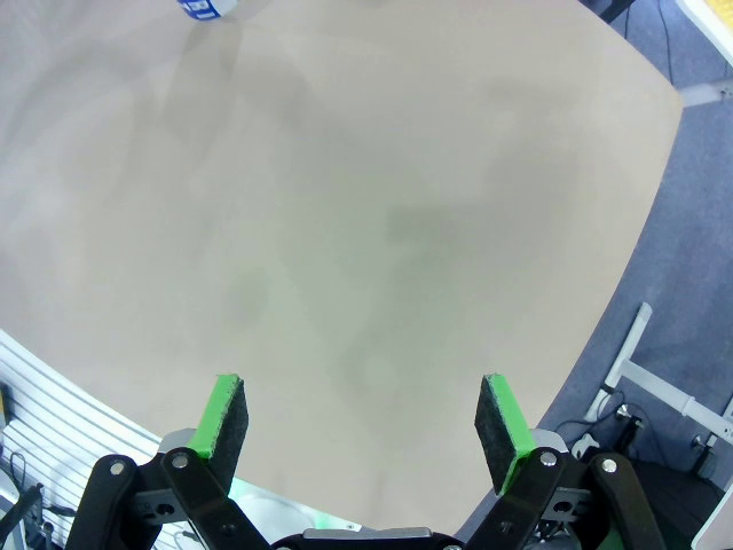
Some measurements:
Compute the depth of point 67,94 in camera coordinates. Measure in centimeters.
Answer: 29.8cm
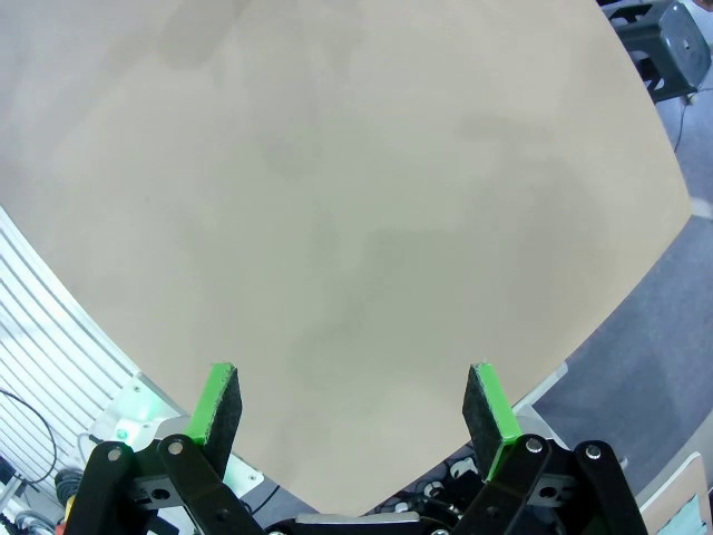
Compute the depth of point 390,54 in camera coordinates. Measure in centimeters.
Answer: 30.1cm
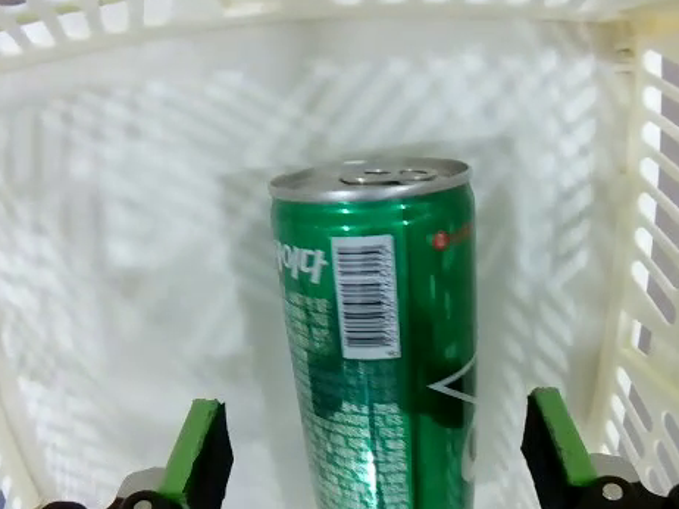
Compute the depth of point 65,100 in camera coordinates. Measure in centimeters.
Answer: 14.8cm
